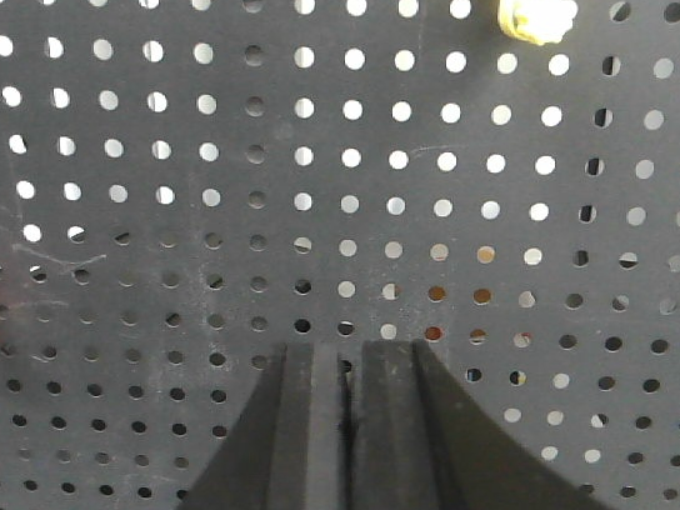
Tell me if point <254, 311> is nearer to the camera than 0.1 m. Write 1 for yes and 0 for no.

0

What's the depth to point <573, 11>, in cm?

18.3 cm or so.

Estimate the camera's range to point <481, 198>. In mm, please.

It's about 205 mm away.

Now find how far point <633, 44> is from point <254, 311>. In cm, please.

Estimated: 15.3 cm.

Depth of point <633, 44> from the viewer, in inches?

Approximately 7.3 in.

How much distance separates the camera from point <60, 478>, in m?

Roughly 0.260 m.

